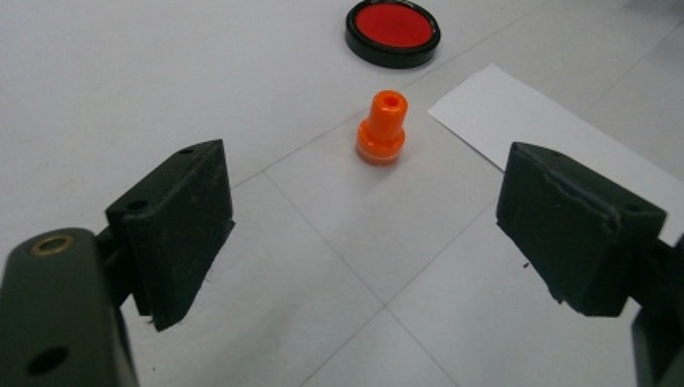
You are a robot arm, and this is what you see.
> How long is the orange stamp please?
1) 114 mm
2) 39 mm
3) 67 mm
2)
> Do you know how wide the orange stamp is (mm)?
24 mm
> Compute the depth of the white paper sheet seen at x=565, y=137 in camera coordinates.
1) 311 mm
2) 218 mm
2)
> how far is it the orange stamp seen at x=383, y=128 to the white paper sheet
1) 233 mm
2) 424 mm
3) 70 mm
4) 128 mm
4)
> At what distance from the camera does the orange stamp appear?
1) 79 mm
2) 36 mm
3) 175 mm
3)
